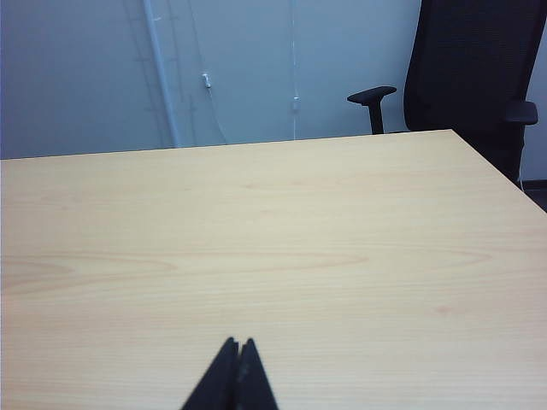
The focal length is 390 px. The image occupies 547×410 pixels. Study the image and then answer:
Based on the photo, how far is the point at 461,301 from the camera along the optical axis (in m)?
0.316

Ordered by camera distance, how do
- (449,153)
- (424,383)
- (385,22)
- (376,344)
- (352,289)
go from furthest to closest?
(385,22) → (449,153) → (352,289) → (376,344) → (424,383)

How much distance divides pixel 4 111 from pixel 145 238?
1.917 m

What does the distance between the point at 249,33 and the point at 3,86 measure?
1.192 metres

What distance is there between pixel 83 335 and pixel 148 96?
1679 millimetres

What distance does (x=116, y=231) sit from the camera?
0.469 metres

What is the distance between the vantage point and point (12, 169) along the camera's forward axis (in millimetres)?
704

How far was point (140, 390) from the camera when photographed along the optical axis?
0.879 ft

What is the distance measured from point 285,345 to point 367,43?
1.619 meters

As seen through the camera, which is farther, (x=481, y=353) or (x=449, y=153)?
(x=449, y=153)

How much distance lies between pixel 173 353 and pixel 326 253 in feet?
0.560

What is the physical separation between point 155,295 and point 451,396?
0.250 meters

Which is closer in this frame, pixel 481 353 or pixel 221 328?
pixel 481 353

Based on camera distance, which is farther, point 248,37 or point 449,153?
point 248,37

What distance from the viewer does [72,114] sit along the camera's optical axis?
187.8 cm

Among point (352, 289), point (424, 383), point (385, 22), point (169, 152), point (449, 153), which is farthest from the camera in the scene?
point (385, 22)

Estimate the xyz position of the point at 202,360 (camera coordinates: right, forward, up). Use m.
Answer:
(-0.055, 0.286, -0.115)

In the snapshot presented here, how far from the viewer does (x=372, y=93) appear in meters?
1.514

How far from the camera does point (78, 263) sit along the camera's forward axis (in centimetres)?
41.5

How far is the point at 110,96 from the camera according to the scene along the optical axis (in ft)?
6.003

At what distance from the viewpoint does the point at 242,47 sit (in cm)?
169.5

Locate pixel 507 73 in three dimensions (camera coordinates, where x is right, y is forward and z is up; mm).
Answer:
(748, 1276, 428)

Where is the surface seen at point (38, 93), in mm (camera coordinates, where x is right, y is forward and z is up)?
(-1125, 1833, 518)
